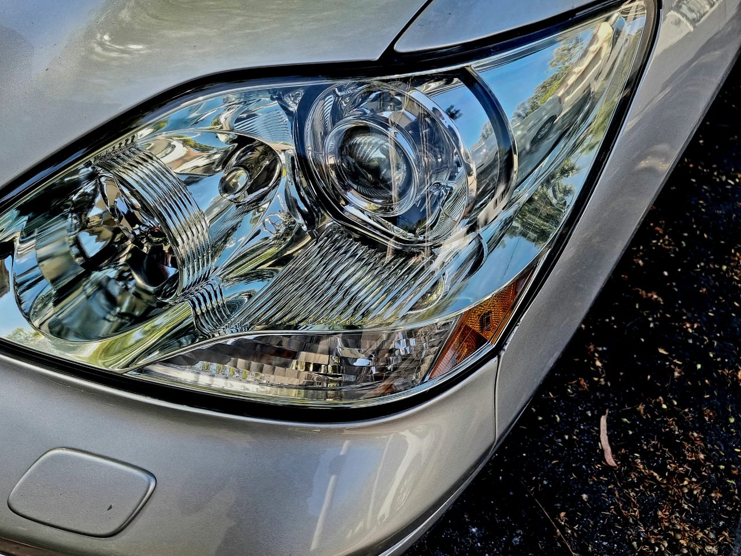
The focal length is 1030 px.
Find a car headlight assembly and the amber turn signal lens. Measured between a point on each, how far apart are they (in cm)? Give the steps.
Car headlight assembly: at (308, 221), depth ≈ 83.8 cm
Amber turn signal lens: at (480, 326), depth ≈ 87.2 cm
Gap across the image ≈ 17.0 cm
Depth gap = 87.2 − 83.8 = 3.4 cm
Total distance = √(gap across the image² + depth gap²) = √(17.0² + 3.4²) = 17.3 cm
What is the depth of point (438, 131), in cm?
82.3
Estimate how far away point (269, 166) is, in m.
0.84
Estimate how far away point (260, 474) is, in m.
0.81
